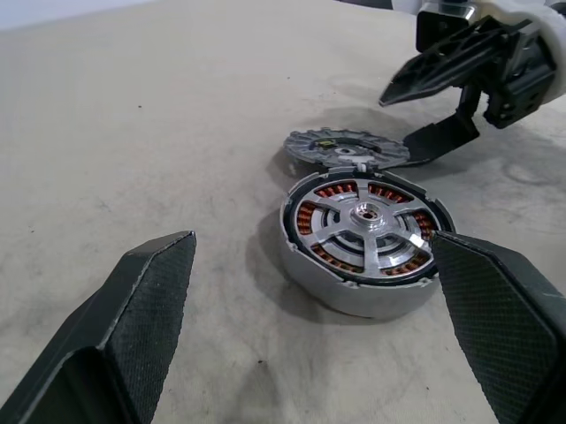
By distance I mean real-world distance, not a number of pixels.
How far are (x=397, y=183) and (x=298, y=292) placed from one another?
93 mm

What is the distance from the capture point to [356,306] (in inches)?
6.73

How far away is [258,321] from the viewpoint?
17.7 centimetres

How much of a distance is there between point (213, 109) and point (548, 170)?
0.300 metres

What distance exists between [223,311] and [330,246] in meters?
0.065

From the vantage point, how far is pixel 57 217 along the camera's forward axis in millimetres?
222

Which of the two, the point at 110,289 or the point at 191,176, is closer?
the point at 110,289

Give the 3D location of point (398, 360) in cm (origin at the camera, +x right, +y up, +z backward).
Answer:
(5.1, -7.1, -16.6)

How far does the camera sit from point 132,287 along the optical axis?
0.218ft

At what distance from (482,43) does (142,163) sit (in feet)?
0.795

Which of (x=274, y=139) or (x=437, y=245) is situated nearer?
(x=437, y=245)

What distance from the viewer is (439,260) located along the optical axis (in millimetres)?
100

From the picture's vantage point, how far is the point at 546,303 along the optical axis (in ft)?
0.204

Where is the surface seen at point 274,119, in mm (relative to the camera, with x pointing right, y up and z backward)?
(-15, 87, -329)

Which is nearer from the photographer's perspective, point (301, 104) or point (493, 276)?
point (493, 276)

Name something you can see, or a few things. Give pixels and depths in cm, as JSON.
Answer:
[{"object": "spoked rotor", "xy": [365, 215], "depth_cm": 19.3}, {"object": "lid", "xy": [340, 147], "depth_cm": 26.3}, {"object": "motor housing", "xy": [354, 297], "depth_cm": 16.6}]

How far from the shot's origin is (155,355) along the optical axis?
0.073m

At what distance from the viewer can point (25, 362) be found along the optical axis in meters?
0.153
